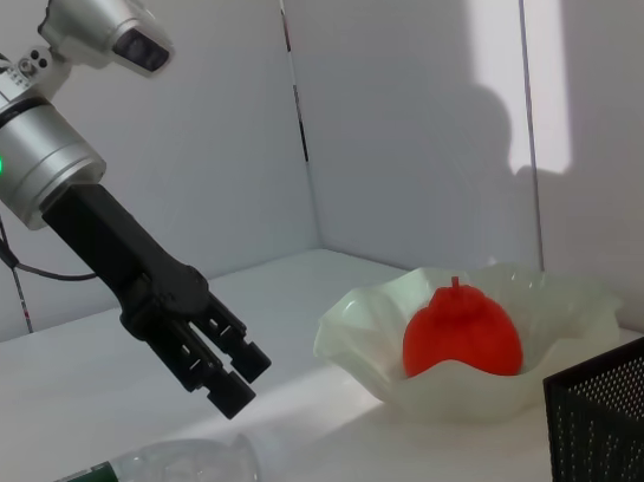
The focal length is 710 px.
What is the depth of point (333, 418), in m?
0.525
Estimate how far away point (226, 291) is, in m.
0.883
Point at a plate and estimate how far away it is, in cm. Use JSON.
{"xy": [359, 337], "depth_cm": 58.0}
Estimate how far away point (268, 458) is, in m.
0.487
